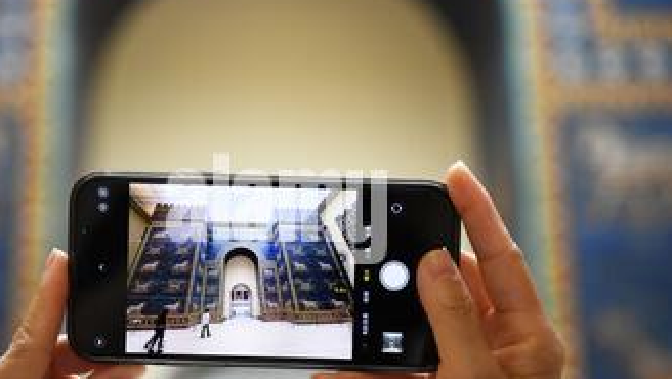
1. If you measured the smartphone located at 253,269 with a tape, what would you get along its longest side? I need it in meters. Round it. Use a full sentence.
Physically, the smartphone located at 253,269 is about 0.15 meters in length.
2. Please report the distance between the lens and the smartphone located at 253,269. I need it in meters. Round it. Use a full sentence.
The smartphone located at 253,269 lies at roughly 0.52 meters from the camera.
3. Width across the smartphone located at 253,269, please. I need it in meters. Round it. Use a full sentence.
The smartphone located at 253,269 is approximately 0.07 meters in width.
